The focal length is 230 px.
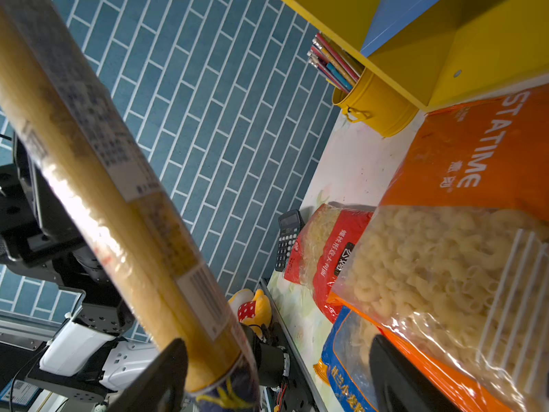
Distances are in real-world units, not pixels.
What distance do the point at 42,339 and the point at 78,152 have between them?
0.789m

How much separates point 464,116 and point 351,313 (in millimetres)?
236

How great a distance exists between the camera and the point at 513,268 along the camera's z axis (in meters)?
0.144

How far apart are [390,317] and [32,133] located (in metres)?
0.247

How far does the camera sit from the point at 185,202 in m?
0.646

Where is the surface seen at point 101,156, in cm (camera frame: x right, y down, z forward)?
(-6.7, -1.8, 9.1)

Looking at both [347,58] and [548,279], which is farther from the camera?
[347,58]

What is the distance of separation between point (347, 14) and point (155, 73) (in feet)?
1.602

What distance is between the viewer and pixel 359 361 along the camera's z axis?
0.244m

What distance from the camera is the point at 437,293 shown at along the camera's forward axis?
17.5 cm

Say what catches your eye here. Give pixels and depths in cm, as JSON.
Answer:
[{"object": "pencil cup", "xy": [374, 106], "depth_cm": 37.6}]

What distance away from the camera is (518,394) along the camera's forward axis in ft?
0.410

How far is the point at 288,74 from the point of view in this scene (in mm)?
677

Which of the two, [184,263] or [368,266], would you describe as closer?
[184,263]

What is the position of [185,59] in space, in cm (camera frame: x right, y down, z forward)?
(-22.7, -34.7, 60.2)

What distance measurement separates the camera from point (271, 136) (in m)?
0.687

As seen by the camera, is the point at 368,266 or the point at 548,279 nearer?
the point at 548,279

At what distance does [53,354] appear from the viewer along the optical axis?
27.9cm
